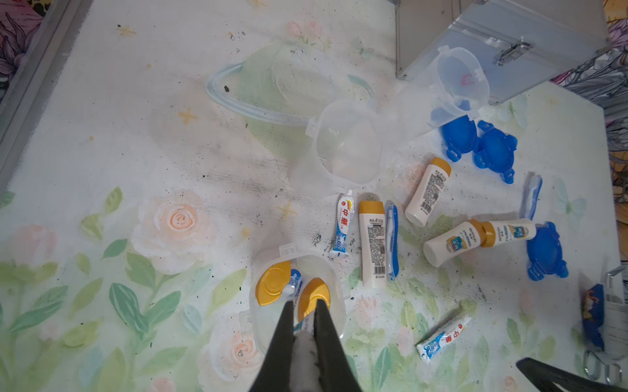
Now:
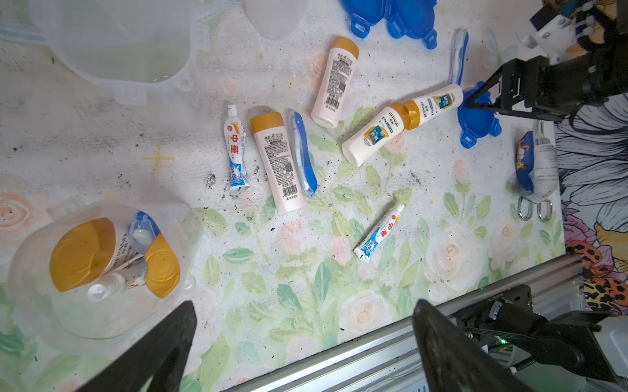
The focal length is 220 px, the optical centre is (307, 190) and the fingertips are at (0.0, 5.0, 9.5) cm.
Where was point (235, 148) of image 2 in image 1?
[345, 221]
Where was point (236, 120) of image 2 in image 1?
[350, 199]
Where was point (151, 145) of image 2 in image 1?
[285, 199]
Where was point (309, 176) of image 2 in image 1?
[394, 262]
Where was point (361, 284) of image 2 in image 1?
[417, 385]
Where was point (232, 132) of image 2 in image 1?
[344, 207]
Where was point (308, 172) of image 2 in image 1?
[394, 258]
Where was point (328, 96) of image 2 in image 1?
[423, 201]
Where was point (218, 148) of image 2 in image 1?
[329, 215]
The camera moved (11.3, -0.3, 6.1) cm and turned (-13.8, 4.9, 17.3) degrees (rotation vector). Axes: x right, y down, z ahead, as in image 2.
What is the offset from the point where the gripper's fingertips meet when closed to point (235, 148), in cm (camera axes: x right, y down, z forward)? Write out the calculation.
Match in image 1: (345, 221)
Lens distortion: small
Corrected for the turn = (345, 221) rotated by (13.8, -4.9, -17.3) degrees = (326, 159)
Disparity in x = 326 - 235 = 91 px
Pixels from centre = 326 - 307 = 19 px
Depth = (focal length * move right - pixels from centre * move ahead) / disparity = (220 * 11.3 - 19 * 6.1) / 91 = (2486 - 115.9) / 91 = 2370.1 / 91 = 26.0 cm
Right of the camera ≈ -8.4 cm
Down from the camera ≈ -4.6 cm
Offset = (right, down, depth) - fingertips = (-8.4, -4.6, 26.0) - (0.0, 5.0, 9.5) = (-8.4, -9.6, 16.5) cm
Is that point where the fingertips would close? no
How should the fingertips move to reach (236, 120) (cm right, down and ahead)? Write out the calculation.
Match in image 1: (350, 199)
Lens distortion: small
Corrected for the turn = (350, 199) rotated by (13.8, -4.9, -17.3) degrees = (324, 136)
Disparity in x = 324 - 236 = 88 px
Pixels from centre = 324 - 307 = 17 px
Depth = (focal length * move right - pixels from centre * move ahead) / disparity = (220 * 11.3 - 17 * 6.1) / 88 = (2486 - 103.7) / 88 = 2382.3 / 88 = 27.1 cm
Right of the camera ≈ -8.7 cm
Down from the camera ≈ -8.1 cm
Offset = (right, down, depth) - fingertips = (-8.7, -8.1, 27.1) - (0.0, 5.0, 9.5) = (-8.7, -13.1, 17.6) cm
Is that point where the fingertips would close? no
